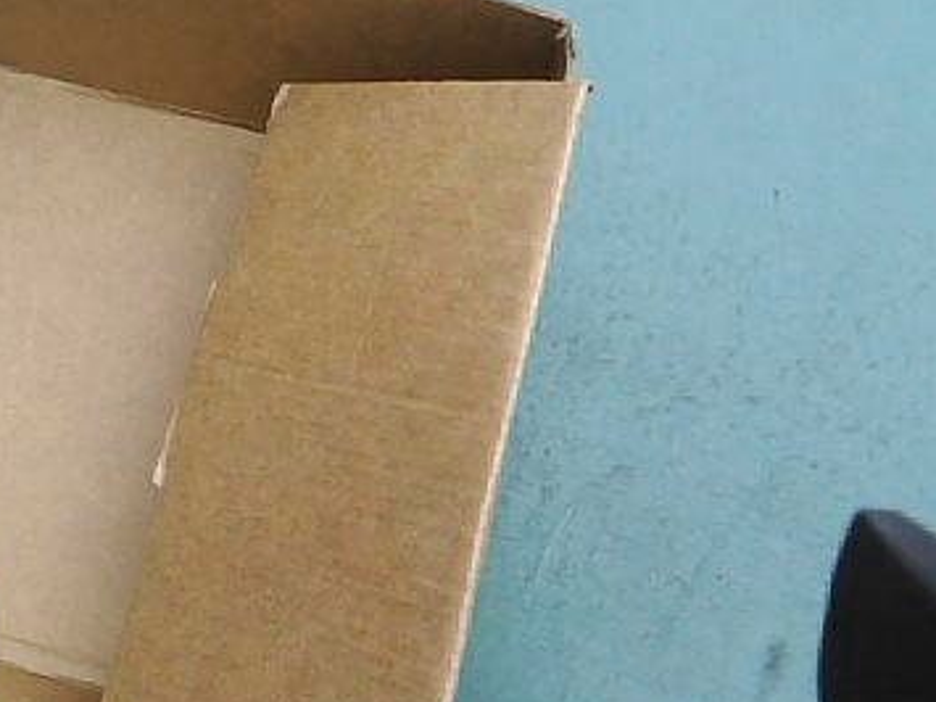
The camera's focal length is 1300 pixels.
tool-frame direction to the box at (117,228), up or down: down
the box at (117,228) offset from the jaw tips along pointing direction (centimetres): 30
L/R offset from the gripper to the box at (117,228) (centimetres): left: 9
